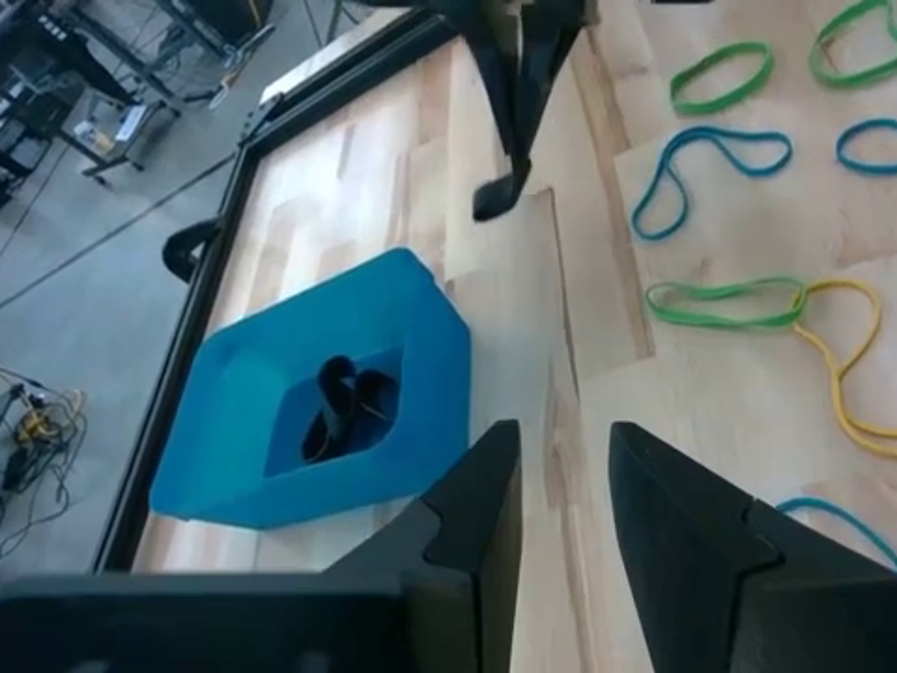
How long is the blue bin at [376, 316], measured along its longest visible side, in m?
About 0.20 meters.
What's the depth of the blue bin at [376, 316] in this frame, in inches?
15 inches, roughly.
